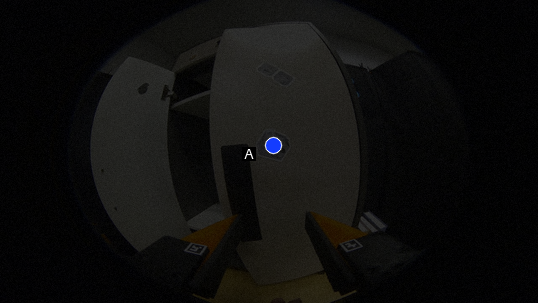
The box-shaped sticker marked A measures 0.051 m across.
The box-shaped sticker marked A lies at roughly 0.210 m from the camera.
